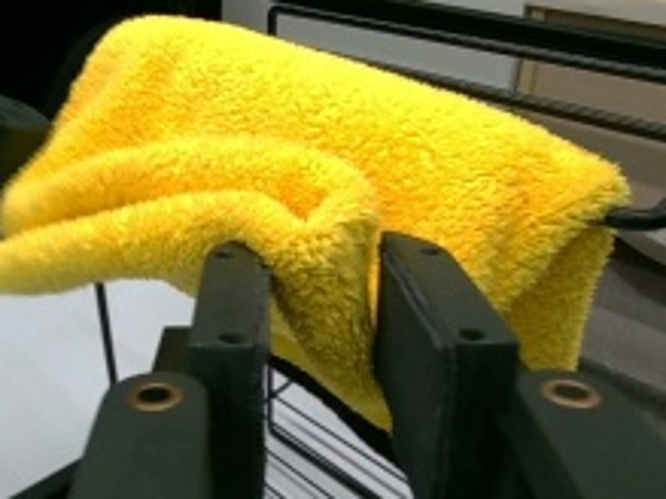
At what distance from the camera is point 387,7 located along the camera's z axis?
114.3 centimetres

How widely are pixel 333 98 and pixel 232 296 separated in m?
0.074

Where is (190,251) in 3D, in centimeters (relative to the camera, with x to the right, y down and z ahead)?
(-2.6, 0.0, 11.9)

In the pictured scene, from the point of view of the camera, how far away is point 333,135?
0.458 feet

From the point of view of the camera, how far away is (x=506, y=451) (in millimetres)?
74

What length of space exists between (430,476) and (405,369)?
0.044ft

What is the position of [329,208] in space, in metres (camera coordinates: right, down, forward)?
(-0.001, -0.006, 0.104)

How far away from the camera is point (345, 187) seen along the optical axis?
108 mm

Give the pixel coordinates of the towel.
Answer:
[290, 141]

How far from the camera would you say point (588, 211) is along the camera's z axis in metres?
0.129

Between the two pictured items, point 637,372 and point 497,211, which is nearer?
point 497,211

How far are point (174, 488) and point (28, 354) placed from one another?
473mm

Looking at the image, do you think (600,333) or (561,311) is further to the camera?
(600,333)

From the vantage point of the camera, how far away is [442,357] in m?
0.074

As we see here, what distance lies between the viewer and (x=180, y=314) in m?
0.520

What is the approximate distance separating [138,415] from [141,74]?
108 mm

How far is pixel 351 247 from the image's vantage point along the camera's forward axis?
99mm

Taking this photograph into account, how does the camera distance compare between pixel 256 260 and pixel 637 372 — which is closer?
pixel 256 260
